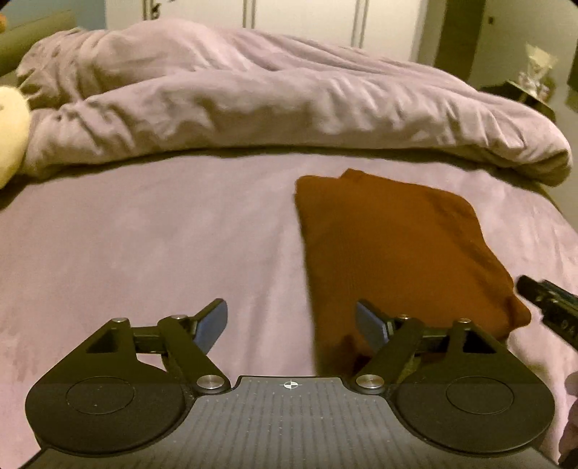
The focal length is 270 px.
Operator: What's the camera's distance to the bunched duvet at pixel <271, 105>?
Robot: Approx. 39cm.
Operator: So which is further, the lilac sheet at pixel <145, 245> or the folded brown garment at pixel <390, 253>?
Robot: The lilac sheet.
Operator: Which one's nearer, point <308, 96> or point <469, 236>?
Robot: Point <469, 236>.
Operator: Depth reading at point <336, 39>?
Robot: Approx. 154cm.
